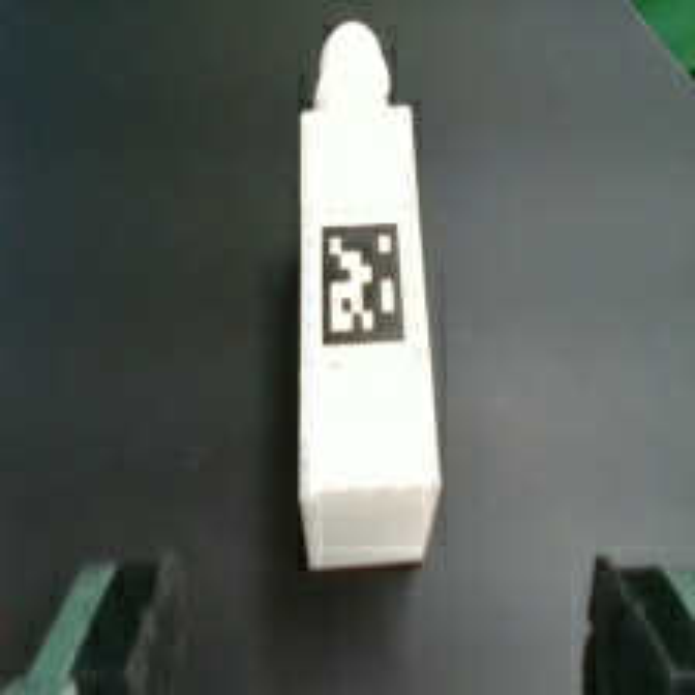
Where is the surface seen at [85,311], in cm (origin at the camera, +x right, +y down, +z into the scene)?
(-8.3, -0.5, 15.3)

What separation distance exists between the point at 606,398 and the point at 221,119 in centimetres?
13.7

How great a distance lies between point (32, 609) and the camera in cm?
12.8

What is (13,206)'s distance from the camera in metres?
0.164

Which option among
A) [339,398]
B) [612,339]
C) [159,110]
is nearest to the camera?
[339,398]

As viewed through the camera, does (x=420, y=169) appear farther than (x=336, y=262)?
Yes

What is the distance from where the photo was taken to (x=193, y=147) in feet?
0.565

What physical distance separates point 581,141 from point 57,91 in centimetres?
18.9

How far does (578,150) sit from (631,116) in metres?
0.023

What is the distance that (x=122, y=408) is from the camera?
0.144 metres

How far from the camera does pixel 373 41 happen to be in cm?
15.7

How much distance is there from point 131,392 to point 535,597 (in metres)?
0.118

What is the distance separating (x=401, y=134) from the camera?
5.25 inches

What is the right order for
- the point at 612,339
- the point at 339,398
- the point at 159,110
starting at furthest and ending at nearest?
1. the point at 159,110
2. the point at 612,339
3. the point at 339,398

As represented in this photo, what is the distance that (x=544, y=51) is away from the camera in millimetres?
186

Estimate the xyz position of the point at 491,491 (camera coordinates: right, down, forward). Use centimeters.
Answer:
(3.9, 2.4, 13.7)

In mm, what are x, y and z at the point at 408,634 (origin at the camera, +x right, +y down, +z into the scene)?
(14, 42, 126)

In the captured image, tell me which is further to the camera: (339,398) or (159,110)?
(159,110)

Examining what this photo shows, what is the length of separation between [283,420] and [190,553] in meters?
0.032

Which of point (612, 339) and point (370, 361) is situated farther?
point (612, 339)

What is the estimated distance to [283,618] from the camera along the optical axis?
0.127 metres

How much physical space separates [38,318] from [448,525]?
12.9 centimetres

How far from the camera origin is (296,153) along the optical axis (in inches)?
6.76
